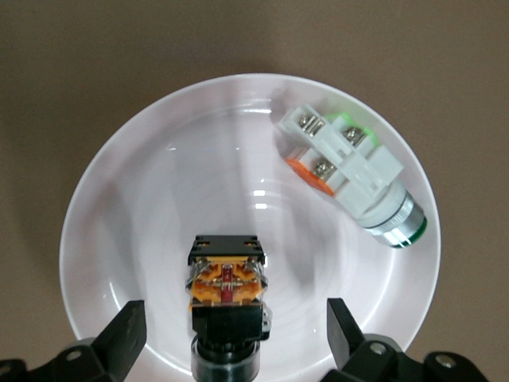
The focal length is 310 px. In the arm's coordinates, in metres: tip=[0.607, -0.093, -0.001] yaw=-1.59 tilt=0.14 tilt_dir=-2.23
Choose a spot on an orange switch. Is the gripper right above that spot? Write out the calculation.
Orange switch: pixel (226, 291)
Spot straight below the gripper: (236, 304)
Offset right in the image ≈ -0.005 m
Offset up in the image ≈ 0.021 m
Image right, in the arm's axes = (cos(yaw), sin(yaw)) = (cos(-1.59), sin(-1.59)) = (-0.019, -1.000)
Image up, in the arm's axes = (-sin(yaw), cos(yaw)) = (1.000, -0.019)
Move = offset right × image right + offset up × image up = -0.005 × (-0.019, -1.000) + 0.021 × (1.000, -0.019) = (0.021, 0.005) m
New position = tip + move = (0.607, -0.093) + (0.021, 0.005) = (0.628, -0.088) m
Distance to move = √(0.021² + 0.005²) = 0.022 m
Lined up (within 0.02 m)? 0.022 ≥ 0.02, so no
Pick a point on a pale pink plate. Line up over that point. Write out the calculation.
Pale pink plate: pixel (120, 175)
Spot straight below the gripper: (236, 304)
Offset right in the image ≈ -0.051 m
Offset up in the image ≈ 0.072 m
Image right, in the arm's axes = (cos(yaw), sin(yaw)) = (cos(-1.59), sin(-1.59)) = (-0.019, -1.000)
Image up, in the arm's axes = (-sin(yaw), cos(yaw)) = (1.000, -0.019)
Move = offset right × image right + offset up × image up = -0.051 × (-0.019, -1.000) + 0.072 × (1.000, -0.019) = (0.073, 0.050) m
New position = tip + move = (0.607, -0.093) + (0.073, 0.050) = (0.680, -0.043) m
Distance to move = √(0.073² + 0.050²) = 0.088 m
Lined up before moving (within 0.02 m)? 0.088 ≥ 0.02, so no
